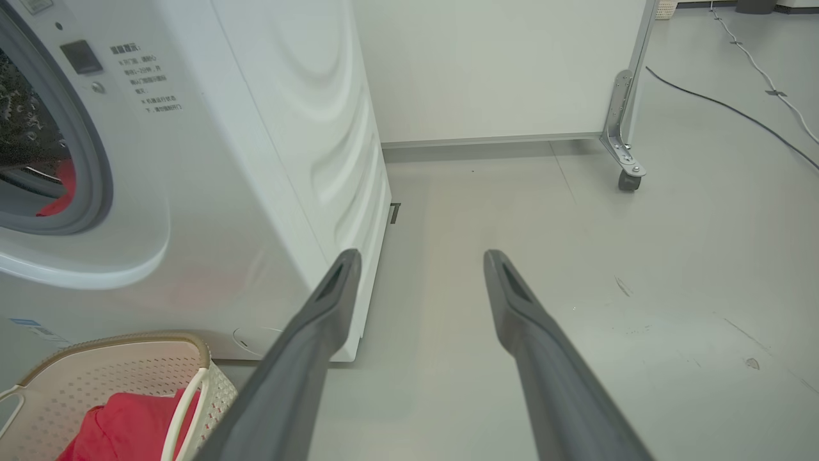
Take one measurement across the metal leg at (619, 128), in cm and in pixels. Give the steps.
Real size ≈ 25.4 cm
Endpoints: (614, 86), (627, 190)
Size in the image = sqrt((627 - 614)^2 + (190 - 86)^2) = 105 px
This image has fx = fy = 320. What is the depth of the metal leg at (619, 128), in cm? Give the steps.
Depth = focal length * real size / size in the image = 320 * 25.4 / 105 = 77.4 cm
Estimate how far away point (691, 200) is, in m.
0.682
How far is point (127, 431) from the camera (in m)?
0.397
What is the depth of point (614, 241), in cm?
63.4
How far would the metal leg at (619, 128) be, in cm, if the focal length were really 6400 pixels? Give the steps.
Depth = focal length * real size / size in the image = 6400 * 25.4 / 105 = 1548.2 cm
